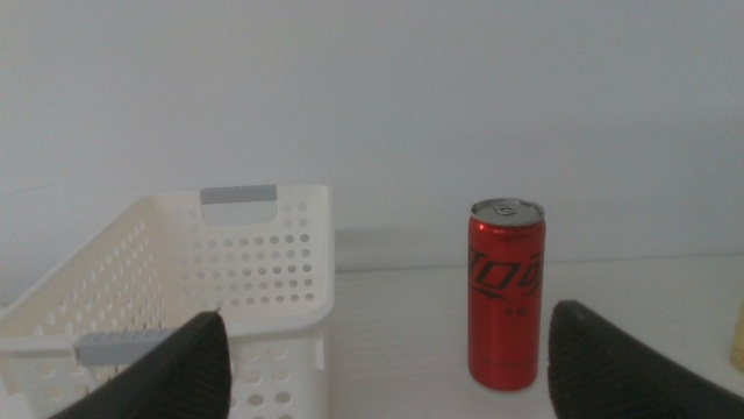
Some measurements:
Which way should the end effector shift to line up with the slim red soda can, left or right? -> right
How much more forward travel do the fingers need to be level with the slim red soda can? -> 246 mm
